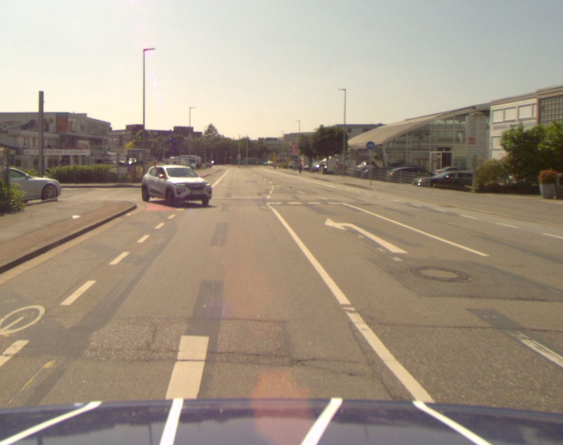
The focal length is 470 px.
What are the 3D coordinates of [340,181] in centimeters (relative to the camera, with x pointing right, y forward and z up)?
(503, 4745, 404)

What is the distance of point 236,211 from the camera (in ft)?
58.1

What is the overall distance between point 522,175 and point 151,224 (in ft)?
68.1

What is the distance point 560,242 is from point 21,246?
12.7 m

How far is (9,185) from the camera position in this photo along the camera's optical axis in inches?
464

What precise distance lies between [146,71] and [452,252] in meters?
25.4

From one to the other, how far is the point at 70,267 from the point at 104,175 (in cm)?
2353

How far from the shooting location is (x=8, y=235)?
898 cm

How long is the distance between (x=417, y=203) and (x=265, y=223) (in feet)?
42.1

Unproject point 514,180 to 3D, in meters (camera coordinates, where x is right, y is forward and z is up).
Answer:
(11.25, 26.81, 2.31)

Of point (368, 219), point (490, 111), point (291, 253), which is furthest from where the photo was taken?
point (490, 111)

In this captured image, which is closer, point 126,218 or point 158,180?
point 126,218

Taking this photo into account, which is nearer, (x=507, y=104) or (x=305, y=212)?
(x=305, y=212)

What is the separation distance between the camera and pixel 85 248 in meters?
8.85

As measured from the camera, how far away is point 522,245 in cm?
1231

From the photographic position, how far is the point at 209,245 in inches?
409

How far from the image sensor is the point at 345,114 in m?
50.8

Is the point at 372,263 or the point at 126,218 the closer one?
the point at 372,263

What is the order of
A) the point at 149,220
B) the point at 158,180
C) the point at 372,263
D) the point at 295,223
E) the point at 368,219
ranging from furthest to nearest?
the point at 158,180 → the point at 368,219 → the point at 295,223 → the point at 149,220 → the point at 372,263

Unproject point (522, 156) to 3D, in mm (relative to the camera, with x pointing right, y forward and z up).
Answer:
(11524, 26450, 3515)

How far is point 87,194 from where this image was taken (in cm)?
2367

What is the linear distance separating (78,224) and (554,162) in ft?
76.6

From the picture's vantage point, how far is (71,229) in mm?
10492
